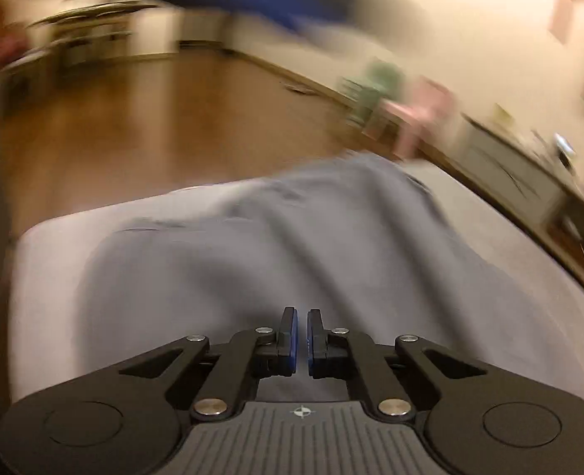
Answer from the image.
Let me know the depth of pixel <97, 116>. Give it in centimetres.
169.9 centimetres
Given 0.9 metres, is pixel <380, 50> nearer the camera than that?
no
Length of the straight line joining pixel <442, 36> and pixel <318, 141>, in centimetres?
110.6 centimetres
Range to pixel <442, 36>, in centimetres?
152.1 centimetres
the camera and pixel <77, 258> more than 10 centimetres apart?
yes
